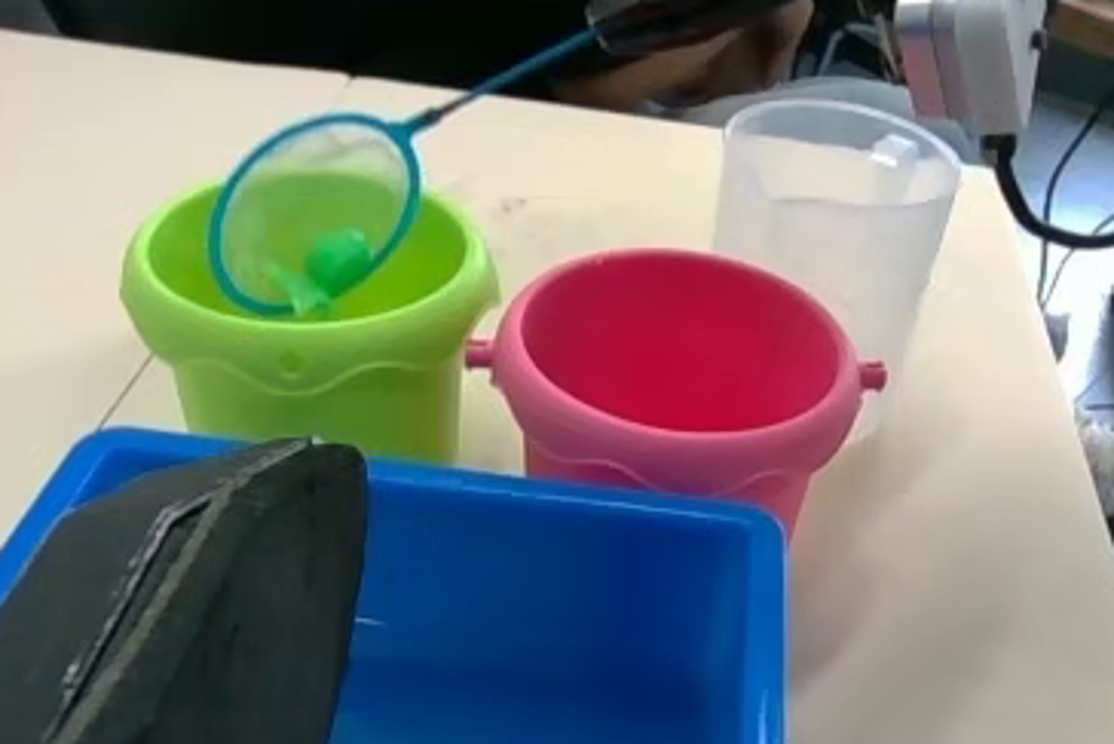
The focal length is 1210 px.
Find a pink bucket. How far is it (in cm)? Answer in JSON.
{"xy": [656, 372], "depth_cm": 41.9}
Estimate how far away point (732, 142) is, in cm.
44.1
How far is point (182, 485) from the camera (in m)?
0.077
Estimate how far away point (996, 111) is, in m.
0.292
